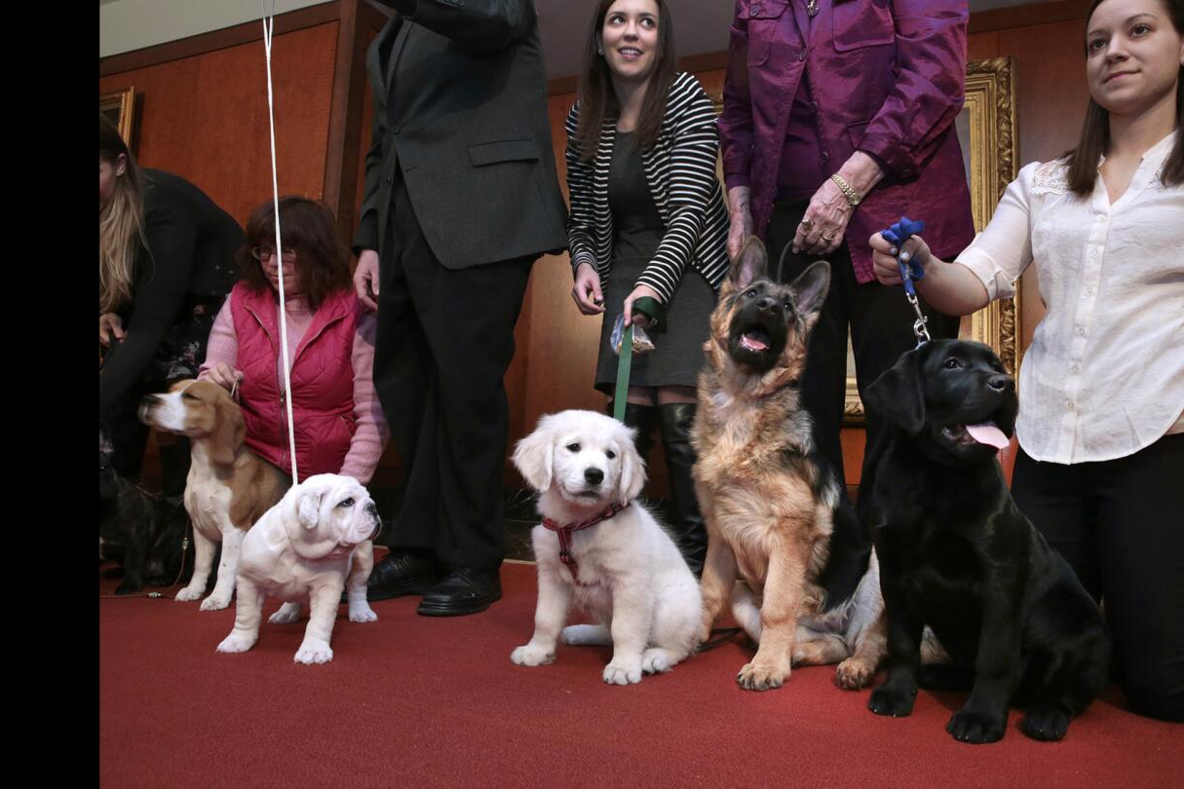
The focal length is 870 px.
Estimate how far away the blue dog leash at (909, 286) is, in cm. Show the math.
Endpoints: (892, 224), (930, 341)
Real size ≈ 26.9 cm
Apparent size = sqrt((930 - 892)^2 + (341 - 224)^2) = 123 px
Distance from the camera = focal length * real size / apparent size = 870 * 26.9 / 123 = 190.3 cm
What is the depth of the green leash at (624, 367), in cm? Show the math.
Endpoints: (647, 296), (615, 419)
Real size ≈ 37.2 cm
Apparent size = sqrt((647 - 615)^2 + (419 - 296)^2) = 127 px
Distance from the camera = focal length * real size / apparent size = 870 * 37.2 / 127 = 254.8 cm
